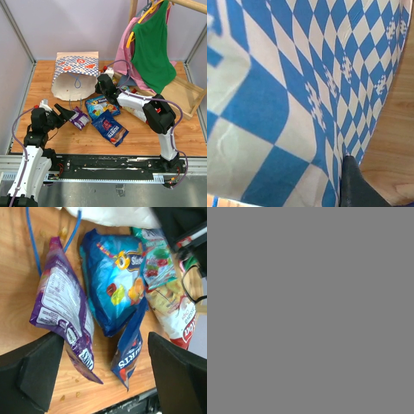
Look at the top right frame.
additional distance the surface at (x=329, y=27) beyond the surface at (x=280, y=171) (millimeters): 46
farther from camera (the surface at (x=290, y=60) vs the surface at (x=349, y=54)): surface at (x=349, y=54)
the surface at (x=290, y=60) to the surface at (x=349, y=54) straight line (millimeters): 57
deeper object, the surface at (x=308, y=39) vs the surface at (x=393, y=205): surface at (x=393, y=205)
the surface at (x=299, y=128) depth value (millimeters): 72
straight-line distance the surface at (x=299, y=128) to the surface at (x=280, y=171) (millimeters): 12
